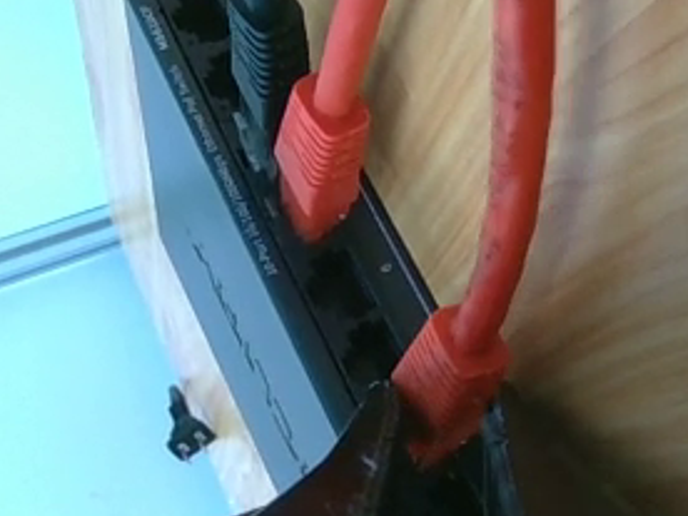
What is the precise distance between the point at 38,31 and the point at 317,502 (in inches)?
19.37

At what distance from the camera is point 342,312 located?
0.529 ft

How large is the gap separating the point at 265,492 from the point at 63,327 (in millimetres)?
377

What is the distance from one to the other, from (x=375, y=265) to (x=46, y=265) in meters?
0.708

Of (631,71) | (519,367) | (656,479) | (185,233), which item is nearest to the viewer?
(631,71)

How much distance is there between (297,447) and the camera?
19.1 centimetres

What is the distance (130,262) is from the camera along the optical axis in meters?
0.810

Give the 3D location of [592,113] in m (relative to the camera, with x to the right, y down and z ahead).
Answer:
(0.026, -0.015, 0.100)

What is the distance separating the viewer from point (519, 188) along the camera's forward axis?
0.103 metres

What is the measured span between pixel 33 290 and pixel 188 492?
8.30 inches

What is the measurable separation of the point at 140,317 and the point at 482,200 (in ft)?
2.408

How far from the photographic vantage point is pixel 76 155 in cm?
70.6

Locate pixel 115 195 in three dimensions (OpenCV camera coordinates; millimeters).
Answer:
(-157, -43, 699)

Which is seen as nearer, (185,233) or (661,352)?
(661,352)

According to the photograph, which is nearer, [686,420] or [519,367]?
[686,420]

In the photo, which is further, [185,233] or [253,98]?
[185,233]

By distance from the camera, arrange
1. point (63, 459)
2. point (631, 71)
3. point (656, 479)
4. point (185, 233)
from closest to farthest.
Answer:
1. point (631, 71)
2. point (656, 479)
3. point (185, 233)
4. point (63, 459)

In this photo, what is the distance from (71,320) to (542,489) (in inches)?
30.50

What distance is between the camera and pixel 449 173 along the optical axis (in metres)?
0.140

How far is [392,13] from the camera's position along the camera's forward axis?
0.459 ft

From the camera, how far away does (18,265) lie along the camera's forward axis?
0.813 m

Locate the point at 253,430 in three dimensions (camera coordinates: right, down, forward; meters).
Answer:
(-0.021, 0.041, 0.236)

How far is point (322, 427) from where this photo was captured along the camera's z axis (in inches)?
6.35
